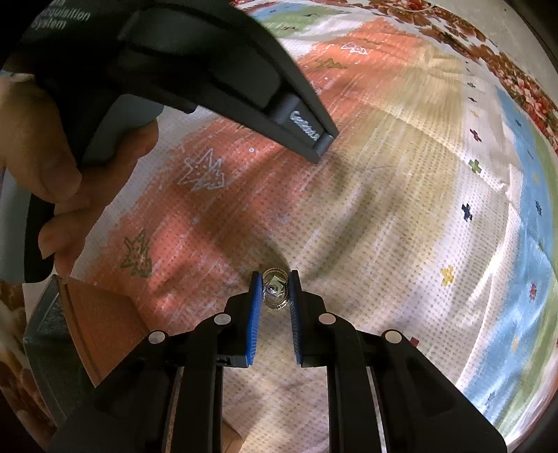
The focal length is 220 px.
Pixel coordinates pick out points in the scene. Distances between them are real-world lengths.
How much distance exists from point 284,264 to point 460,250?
0.433ft

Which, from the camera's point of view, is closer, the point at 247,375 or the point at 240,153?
the point at 247,375

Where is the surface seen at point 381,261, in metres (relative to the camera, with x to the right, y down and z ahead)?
(0.064, 0.020, 0.122)

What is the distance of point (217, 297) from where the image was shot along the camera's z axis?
0.408 ft

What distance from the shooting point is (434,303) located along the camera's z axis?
10.8 cm

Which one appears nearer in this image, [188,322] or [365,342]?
[365,342]

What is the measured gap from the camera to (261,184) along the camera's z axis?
148mm

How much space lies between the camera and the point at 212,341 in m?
0.065

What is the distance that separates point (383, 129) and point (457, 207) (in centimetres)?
9.2

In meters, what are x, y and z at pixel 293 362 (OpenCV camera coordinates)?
(0.009, 0.077, 0.106)

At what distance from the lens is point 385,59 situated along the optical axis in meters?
0.203

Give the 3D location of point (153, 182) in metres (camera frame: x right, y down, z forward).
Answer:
(-0.104, -0.039, 0.155)

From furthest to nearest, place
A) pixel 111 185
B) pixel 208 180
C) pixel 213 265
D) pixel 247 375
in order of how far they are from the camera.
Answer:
pixel 208 180 → pixel 213 265 → pixel 247 375 → pixel 111 185

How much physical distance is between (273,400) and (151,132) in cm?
15.0

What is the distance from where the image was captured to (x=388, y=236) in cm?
12.7

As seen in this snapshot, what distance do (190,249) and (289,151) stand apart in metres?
0.102

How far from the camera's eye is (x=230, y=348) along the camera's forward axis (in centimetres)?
6.7

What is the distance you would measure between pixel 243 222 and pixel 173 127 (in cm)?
12.9

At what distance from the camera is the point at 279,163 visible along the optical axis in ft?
0.504

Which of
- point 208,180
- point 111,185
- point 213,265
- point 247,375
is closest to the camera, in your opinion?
point 111,185

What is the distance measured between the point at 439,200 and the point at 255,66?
0.160 meters

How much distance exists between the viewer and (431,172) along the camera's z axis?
13.8 cm

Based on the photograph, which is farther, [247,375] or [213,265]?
[213,265]
